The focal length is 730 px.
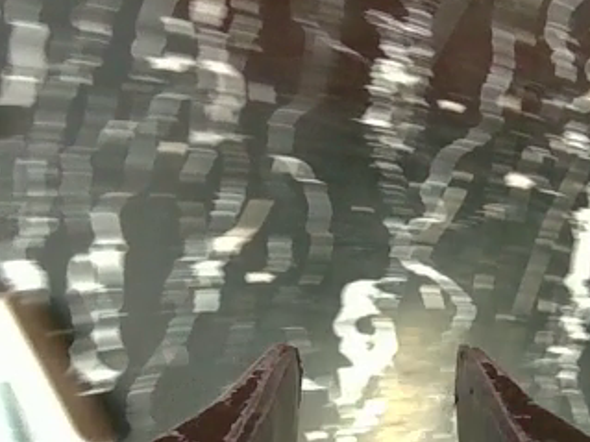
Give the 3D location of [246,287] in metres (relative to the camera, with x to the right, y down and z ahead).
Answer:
(-0.023, 0.034, 0.371)

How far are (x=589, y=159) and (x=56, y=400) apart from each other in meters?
0.289

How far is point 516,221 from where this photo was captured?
1.024ft

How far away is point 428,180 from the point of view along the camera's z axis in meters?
0.335

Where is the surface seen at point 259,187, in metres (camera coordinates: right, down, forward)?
(-0.017, -0.016, 0.376)

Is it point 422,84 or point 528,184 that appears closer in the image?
point 528,184

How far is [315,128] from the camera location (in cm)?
36.6

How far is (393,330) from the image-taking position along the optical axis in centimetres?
33.1

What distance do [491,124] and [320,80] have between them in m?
0.091

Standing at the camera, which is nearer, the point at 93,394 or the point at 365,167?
the point at 365,167

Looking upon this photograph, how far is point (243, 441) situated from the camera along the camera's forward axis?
3.73 inches

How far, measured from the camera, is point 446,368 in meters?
0.317

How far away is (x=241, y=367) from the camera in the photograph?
36.5 centimetres

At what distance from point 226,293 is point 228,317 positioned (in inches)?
0.49

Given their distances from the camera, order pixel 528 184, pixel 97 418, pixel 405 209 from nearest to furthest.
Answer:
pixel 528 184, pixel 405 209, pixel 97 418

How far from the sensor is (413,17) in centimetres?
35.1

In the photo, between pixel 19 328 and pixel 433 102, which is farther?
pixel 19 328

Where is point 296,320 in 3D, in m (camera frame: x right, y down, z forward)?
(0.002, 0.049, 0.355)

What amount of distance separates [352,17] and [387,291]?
5.41 inches

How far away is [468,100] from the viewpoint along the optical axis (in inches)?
13.04

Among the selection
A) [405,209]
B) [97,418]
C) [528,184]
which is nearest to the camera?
[528,184]

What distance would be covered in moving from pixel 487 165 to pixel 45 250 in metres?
0.259

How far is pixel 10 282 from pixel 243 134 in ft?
0.565
